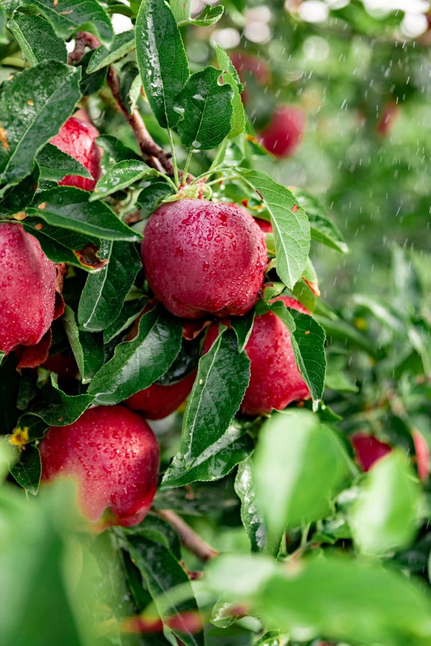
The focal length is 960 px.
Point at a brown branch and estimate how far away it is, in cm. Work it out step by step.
Pixel: (188, 535)
Endpoints: (161, 509), (210, 558)
Size in pixels = √((210 − 161)² + (558 − 509)²) = 69 px
True size ≈ 5.1 cm
Depth = focal length × true size / size in pixels = 960 × 5.1 / 69 = 71.0 cm
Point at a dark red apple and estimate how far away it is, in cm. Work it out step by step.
Pixel: (204, 258)
Endpoints: (147, 225), (259, 289)
Size in pixels = √((259 − 147)² + (289 − 225)²) = 129 px
True size ≈ 7.5 cm
Depth = focal length × true size / size in pixels = 960 × 7.5 / 129 = 55.8 cm
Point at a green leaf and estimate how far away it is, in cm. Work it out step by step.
Pixel: (213, 396)
Endpoints: (189, 468), (234, 334)
Size in pixels = √((234 − 189)² + (468 − 334)²) = 141 px
True size ≈ 8.1 cm
Depth = focal length × true size / size in pixels = 960 × 8.1 / 141 = 55.1 cm
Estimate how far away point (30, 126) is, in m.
0.485
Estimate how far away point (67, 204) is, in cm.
49.4
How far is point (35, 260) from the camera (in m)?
0.505
